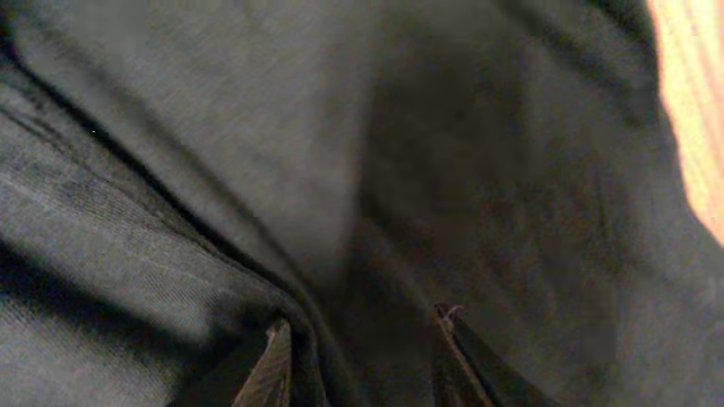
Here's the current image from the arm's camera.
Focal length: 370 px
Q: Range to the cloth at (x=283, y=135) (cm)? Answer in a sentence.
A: Along the camera's viewing axis, the cloth at (x=283, y=135) is 10.0 centimetres out.
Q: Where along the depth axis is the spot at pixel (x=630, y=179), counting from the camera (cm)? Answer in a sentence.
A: The camera sees the spot at pixel (x=630, y=179) at a depth of 14.8 centimetres.
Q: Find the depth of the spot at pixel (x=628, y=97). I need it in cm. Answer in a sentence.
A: The distance between the lens and the spot at pixel (x=628, y=97) is 14.7 centimetres.
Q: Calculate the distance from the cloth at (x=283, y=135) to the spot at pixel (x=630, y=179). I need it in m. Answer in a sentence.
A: The segment joining the cloth at (x=283, y=135) and the spot at pixel (x=630, y=179) has a length of 0.141 metres.
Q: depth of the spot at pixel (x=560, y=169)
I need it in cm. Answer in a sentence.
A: From where the picture was taken, the spot at pixel (x=560, y=169) is about 13.5 centimetres away.
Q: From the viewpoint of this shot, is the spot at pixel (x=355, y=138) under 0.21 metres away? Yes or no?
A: yes
